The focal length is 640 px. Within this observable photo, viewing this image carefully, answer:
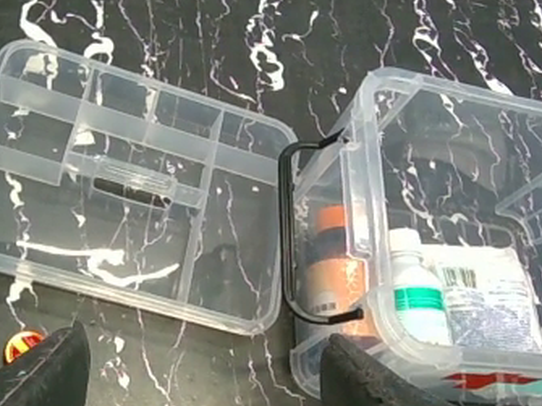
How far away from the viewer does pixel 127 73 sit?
0.422 metres

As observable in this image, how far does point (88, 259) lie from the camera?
378 mm

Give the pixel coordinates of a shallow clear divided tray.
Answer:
[109, 175]

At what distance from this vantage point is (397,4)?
58.9 cm

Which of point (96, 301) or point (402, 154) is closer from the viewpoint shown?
point (96, 301)

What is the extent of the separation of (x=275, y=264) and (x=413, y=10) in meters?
0.296

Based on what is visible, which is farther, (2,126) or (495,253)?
(495,253)

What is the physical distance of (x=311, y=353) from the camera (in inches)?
14.72

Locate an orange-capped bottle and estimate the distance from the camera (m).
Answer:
[334, 246], 0.403 m

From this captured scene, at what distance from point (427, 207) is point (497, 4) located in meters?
0.258

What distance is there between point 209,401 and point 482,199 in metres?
0.272

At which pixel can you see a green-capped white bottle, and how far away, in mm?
(410,290), 400 mm

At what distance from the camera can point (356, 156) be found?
1.086 ft

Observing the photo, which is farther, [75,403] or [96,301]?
[96,301]

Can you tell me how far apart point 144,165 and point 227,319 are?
0.410 feet

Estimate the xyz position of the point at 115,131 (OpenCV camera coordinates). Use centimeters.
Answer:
(-10.3, -4.7, 41.8)

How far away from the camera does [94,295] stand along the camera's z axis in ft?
1.206

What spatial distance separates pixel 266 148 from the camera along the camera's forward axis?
46.4 centimetres

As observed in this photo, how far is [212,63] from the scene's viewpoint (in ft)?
1.587

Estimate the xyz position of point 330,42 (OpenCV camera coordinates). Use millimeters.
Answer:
(47, -128, 537)
